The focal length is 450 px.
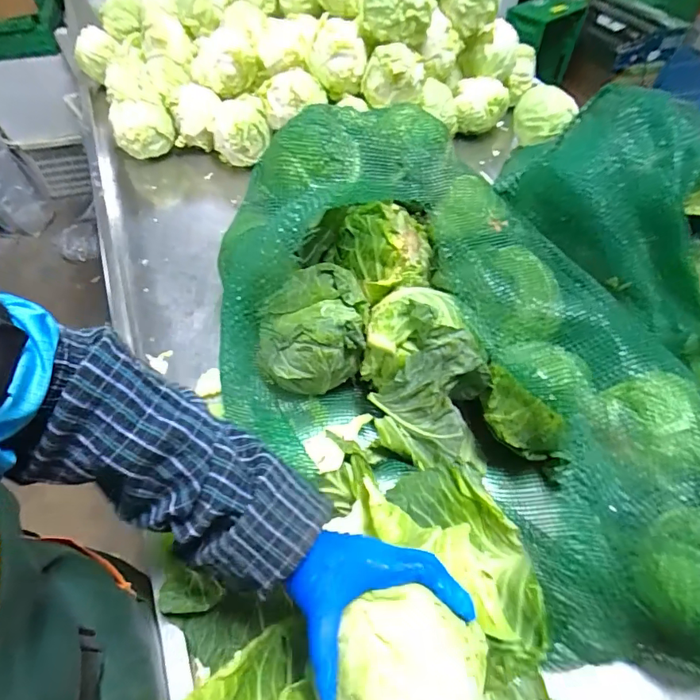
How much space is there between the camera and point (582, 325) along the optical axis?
1.718ft

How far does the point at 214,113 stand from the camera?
0.942 m

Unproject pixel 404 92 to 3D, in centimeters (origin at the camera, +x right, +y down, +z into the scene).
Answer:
(11.2, -53.1, 92.5)

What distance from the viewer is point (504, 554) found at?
49.0 cm

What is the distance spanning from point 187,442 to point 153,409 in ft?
0.113

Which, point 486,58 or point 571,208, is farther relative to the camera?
point 486,58

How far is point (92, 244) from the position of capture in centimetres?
187.1

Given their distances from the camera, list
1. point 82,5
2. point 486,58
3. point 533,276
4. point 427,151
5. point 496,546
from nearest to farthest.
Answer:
point 496,546
point 533,276
point 427,151
point 486,58
point 82,5

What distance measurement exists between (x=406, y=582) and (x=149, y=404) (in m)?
0.238

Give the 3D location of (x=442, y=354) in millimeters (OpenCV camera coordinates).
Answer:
(106, 5, 512)

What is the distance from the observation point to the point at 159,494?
339 millimetres

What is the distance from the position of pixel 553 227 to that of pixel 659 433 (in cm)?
37.5

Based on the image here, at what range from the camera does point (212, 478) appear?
343mm

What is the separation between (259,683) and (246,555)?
171 millimetres

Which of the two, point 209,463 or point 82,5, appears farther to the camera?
point 82,5

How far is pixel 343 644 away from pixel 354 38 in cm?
99.7

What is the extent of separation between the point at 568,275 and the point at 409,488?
1.127 ft

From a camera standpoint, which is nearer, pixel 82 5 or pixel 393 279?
pixel 393 279

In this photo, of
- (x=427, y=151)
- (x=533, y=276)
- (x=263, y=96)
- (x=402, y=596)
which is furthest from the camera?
(x=263, y=96)

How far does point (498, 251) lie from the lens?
2.012 ft

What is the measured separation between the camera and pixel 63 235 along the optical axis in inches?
72.77

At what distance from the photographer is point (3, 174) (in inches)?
67.59

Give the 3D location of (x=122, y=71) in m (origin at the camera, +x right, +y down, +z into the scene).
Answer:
(-0.466, -0.571, 0.918)
